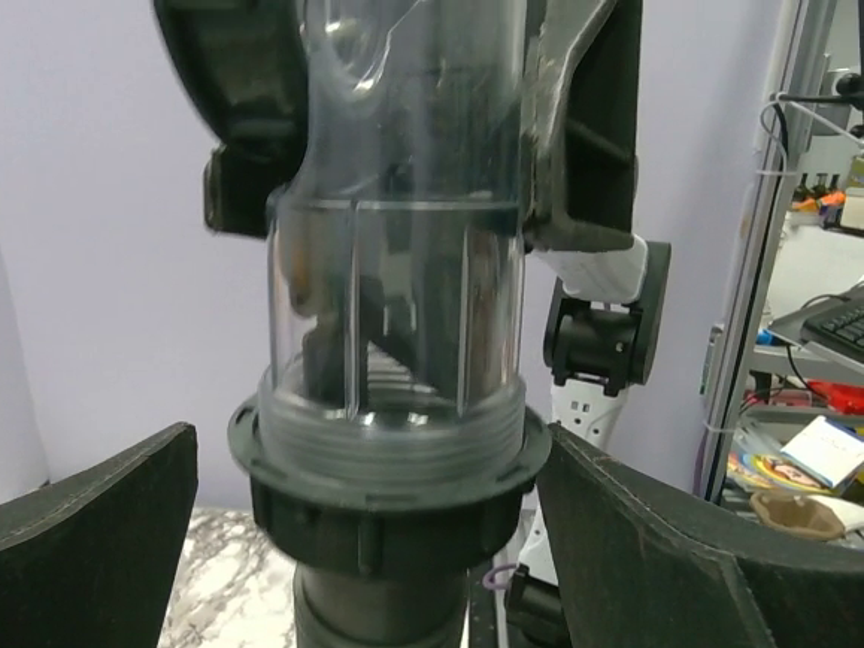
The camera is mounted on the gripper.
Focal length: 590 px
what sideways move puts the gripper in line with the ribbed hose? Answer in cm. 0.4cm right
